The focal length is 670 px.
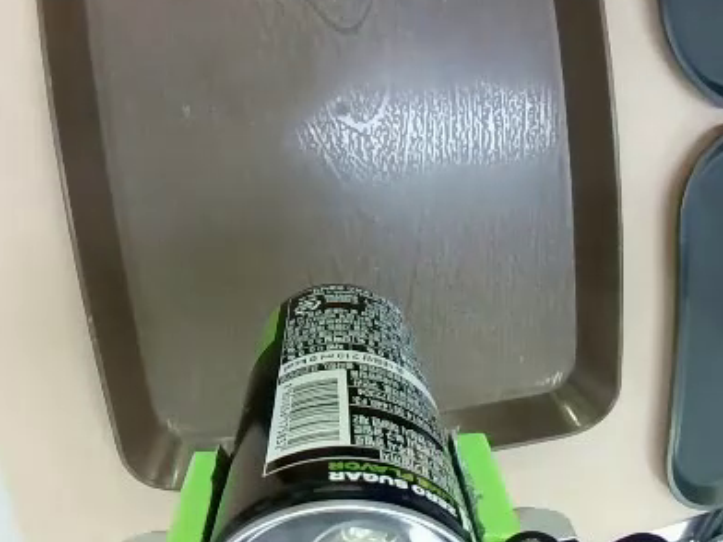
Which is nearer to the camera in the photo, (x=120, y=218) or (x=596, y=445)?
(x=120, y=218)

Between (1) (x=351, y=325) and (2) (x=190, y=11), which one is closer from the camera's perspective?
(1) (x=351, y=325)

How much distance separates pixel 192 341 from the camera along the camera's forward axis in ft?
1.19

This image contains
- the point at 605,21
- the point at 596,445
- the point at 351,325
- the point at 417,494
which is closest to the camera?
the point at 417,494

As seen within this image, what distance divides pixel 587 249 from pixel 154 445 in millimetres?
274

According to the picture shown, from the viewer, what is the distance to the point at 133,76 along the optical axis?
0.32 meters

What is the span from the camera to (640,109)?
1.177 feet

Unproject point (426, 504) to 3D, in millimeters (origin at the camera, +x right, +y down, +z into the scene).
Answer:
(12, 40, 111)

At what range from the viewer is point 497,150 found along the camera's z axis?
1.157ft

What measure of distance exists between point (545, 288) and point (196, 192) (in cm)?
20.1

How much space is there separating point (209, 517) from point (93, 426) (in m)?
0.28

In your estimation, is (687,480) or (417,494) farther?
(687,480)

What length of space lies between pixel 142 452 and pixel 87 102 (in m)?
0.20

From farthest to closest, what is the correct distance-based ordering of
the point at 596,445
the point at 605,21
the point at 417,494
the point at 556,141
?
the point at 596,445, the point at 556,141, the point at 605,21, the point at 417,494

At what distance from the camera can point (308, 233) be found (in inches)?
13.90

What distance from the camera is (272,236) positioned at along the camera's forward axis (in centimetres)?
35.2

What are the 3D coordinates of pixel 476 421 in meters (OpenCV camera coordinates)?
(0.068, 0.088, 0.382)

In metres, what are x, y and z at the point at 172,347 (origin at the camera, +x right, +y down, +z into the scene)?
(-0.105, 0.043, 0.361)

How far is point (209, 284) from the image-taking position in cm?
35.4

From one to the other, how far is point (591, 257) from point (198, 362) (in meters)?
0.23

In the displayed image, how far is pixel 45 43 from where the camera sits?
293 millimetres

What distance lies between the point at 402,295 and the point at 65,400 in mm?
208

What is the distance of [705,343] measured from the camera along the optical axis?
0.40m
